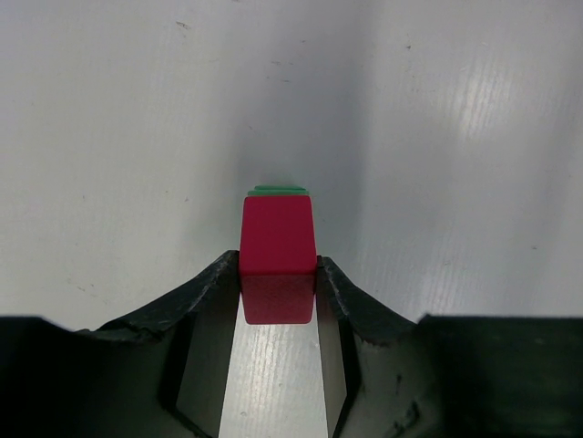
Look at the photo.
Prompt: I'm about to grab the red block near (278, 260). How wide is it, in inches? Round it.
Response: 1 in

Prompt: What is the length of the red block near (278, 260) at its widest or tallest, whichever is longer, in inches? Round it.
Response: 2 in

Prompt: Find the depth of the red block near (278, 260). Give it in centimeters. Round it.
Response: 14 cm

